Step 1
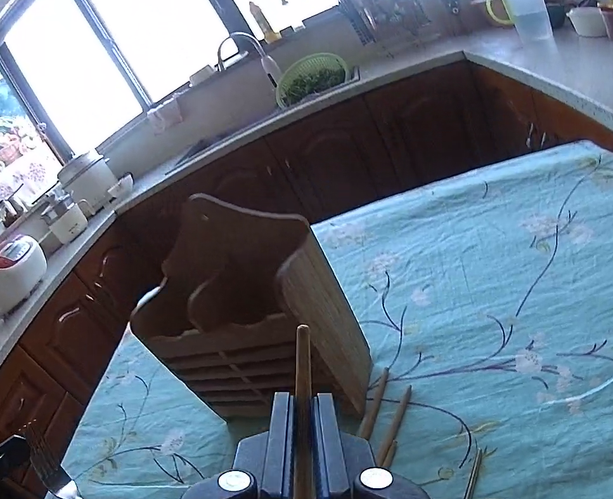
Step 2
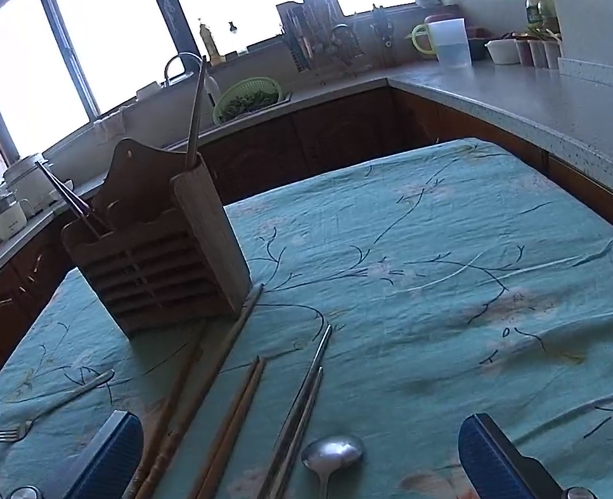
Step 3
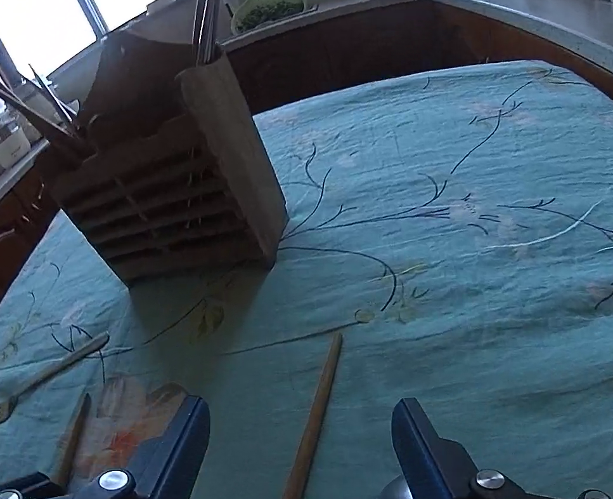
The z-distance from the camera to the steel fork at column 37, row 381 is 0.26 m.
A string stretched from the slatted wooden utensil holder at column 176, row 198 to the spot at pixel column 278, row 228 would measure 0.08 m.
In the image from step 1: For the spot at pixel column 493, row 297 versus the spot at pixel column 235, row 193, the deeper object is the spot at pixel column 235, row 193.
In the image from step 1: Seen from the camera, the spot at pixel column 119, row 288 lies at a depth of 1.38 m.
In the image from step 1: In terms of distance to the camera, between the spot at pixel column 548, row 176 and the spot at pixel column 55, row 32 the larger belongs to the spot at pixel column 55, row 32.
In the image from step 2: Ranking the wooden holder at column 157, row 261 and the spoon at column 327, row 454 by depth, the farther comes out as the wooden holder.
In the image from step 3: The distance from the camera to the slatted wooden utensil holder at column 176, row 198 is 0.24 m.
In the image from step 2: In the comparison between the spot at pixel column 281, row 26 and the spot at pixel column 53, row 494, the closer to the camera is the spot at pixel column 53, row 494.
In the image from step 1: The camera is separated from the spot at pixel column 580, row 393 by 0.20 m.
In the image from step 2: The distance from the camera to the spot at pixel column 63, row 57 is 1.62 m.
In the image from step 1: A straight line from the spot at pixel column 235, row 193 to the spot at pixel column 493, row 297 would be 1.19 m long.
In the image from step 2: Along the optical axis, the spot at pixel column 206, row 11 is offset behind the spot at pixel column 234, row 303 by 1.30 m.
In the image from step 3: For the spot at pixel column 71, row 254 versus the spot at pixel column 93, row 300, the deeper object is the spot at pixel column 71, row 254.
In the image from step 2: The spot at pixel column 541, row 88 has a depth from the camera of 0.60 m.
